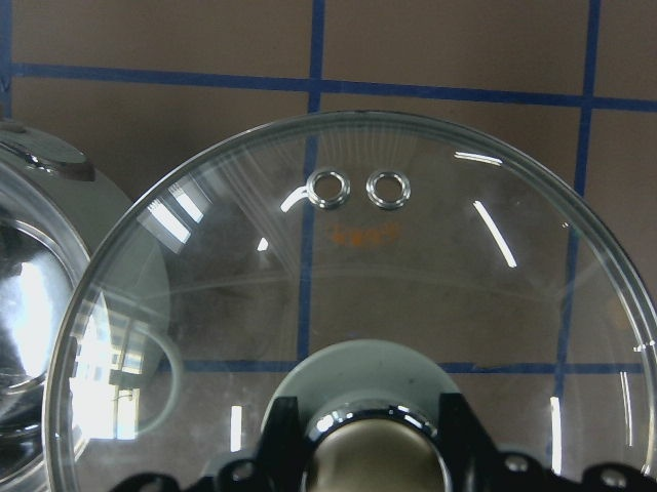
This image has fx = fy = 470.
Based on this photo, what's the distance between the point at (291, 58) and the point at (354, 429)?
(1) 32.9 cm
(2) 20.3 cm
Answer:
(1)
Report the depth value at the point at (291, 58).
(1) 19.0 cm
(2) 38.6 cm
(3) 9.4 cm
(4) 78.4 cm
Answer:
(2)
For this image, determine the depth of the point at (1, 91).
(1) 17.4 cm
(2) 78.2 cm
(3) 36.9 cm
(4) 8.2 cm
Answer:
(3)
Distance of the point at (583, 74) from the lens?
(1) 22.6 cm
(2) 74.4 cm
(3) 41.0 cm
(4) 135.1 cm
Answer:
(3)
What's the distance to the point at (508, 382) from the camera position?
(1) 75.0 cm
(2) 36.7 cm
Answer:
(2)
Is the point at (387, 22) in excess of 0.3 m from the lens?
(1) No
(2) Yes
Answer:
(2)
